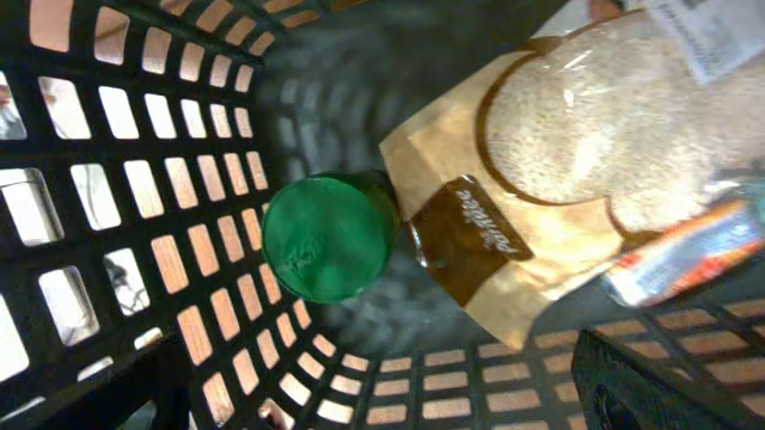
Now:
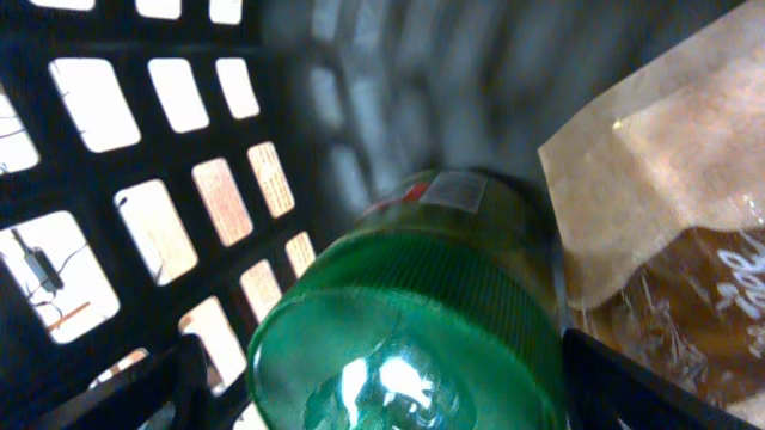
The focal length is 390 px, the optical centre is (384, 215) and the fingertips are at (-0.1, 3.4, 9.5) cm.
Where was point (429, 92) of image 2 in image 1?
[340, 131]
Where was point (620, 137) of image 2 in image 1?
[411, 142]
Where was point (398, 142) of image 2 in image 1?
[324, 155]
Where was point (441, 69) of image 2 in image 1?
[346, 120]
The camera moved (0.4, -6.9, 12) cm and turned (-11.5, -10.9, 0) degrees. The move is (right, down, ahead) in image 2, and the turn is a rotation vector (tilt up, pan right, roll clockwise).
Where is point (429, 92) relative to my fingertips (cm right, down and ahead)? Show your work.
Match in image 1: (340, 131)
Lens distortion: small
With the camera's turn undone = (340, 131) rotated by (11.5, 10.9, 0) degrees = (414, 44)
Shift in y = 44 − 92 = -48 px
Pixels from centre = 44 − 215 = -171 px
Depth = (focal length × move down − pixels from centre × move ahead) / shift = (390 × (-6.9) − (-171) × 12) / (-48) = (-2691 − (-2052)) / (-48) = -639 / (-48) = 13.3 cm
Right of the camera = (x − centre x) × depth / focal length = (429 − 384) × 13.3 / 390 = 1.5 cm
Down from the camera = (y − centre y) × depth / focal length = (92 − 215) × 13.3 / 390 = -4.2 cm
From the fingertips = (right, down, depth) − fingertips = (1.5, -4.2, 13.3) − (-0.1, 3.4, 9.5) = (1.6, -7.6, 3.8) cm
Would closing now pinch that exact spot? no
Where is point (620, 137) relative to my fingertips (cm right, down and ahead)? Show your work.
Match in image 1: (411, 142)
Lens distortion: small
With the camera's turn undone = (411, 142) rotated by (11.5, 10.9, 0) degrees = (492, 52)
Shift in x = 492 − 620 = -128 px
Pixels from centre = 492 − 384 = 108 px
Depth = (focal length × move right − pixels from centre × move ahead) / shift = (390 × 0.4 − 108 × 12) / (-128) = (156 − 1296) / (-128) = -1140 / (-128) = 8.9 cm
Right of the camera = (x − centre x) × depth / focal length = (620 − 384) × 8.9 / 390 = 5.4 cm
Down from the camera = (y − centre y) × depth / focal length = (137 − 215) × 8.9 / 390 = -1.8 cm
From the fingertips = (right, down, depth) − fingertips = (5.4, -1.8, 8.9) − (-0.1, 3.4, 9.5) = (5.5, -5.2, -0.6) cm
Would closing now pinch that exact spot? no
